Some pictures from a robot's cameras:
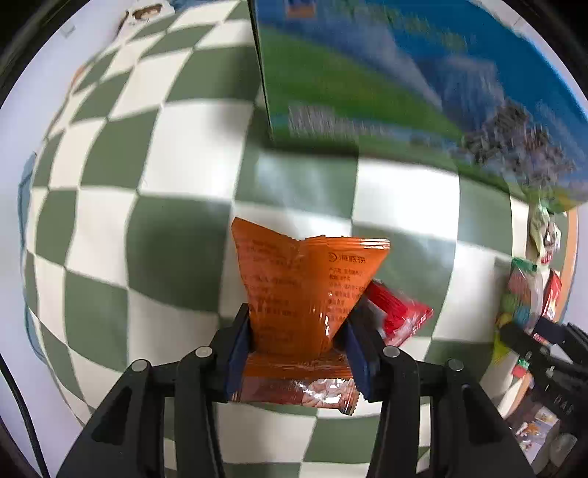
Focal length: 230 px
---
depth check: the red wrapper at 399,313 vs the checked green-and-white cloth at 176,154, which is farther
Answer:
checked green-and-white cloth
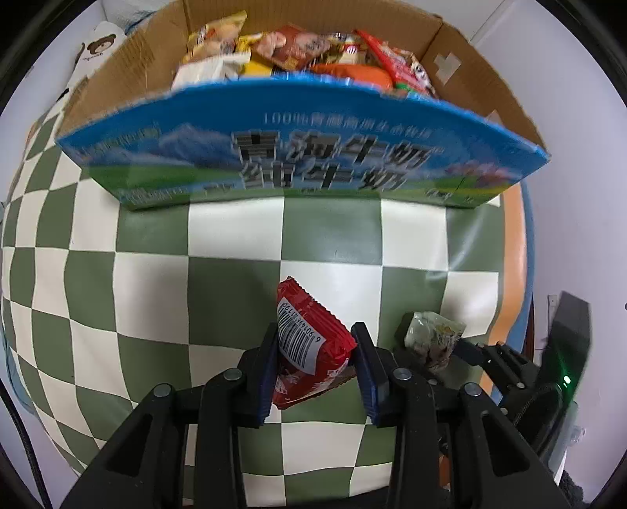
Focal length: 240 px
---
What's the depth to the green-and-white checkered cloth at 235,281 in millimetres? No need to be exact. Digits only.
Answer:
178
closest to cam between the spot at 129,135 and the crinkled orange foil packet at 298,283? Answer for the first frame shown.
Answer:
crinkled orange foil packet at 298,283
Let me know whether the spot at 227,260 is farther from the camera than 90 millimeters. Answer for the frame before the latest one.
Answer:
Yes.
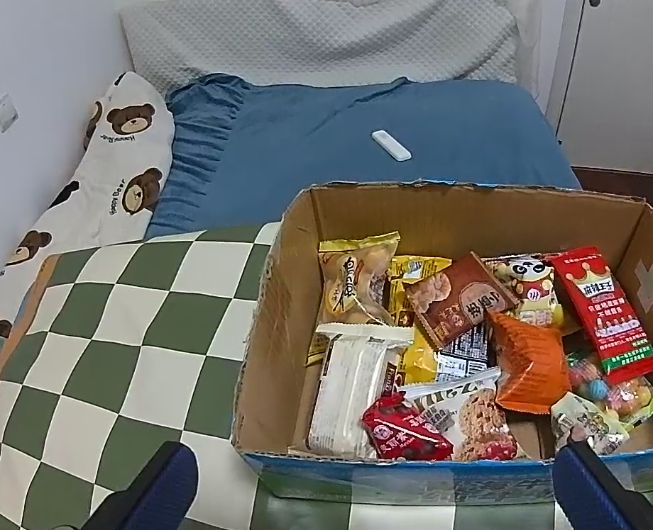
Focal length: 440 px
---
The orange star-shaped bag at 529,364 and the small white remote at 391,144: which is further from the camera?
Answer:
small white remote
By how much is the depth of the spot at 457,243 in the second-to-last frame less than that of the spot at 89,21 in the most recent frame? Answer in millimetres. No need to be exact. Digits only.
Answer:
1015
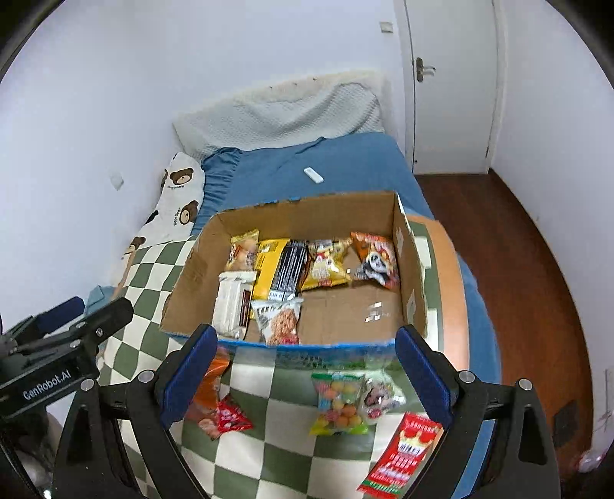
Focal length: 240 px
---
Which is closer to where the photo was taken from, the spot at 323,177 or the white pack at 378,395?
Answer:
white pack at 378,395
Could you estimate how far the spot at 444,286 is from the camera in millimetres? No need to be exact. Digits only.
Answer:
319
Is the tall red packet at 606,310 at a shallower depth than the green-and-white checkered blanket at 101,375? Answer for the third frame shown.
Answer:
Yes.
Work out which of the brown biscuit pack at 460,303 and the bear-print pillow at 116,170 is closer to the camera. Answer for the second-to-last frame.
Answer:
brown biscuit pack
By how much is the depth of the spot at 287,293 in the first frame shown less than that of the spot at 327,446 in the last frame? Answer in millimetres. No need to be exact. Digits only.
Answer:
148
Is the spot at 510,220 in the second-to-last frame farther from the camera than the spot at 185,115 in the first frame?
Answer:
Yes.
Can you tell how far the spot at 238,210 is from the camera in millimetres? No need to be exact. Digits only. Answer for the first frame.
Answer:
141
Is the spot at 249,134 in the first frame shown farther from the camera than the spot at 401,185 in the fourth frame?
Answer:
No.
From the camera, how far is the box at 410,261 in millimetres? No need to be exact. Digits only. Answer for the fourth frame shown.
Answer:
289
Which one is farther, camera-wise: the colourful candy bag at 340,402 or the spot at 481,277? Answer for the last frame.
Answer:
spot at 481,277
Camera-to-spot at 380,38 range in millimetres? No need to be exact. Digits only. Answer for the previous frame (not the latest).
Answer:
1422
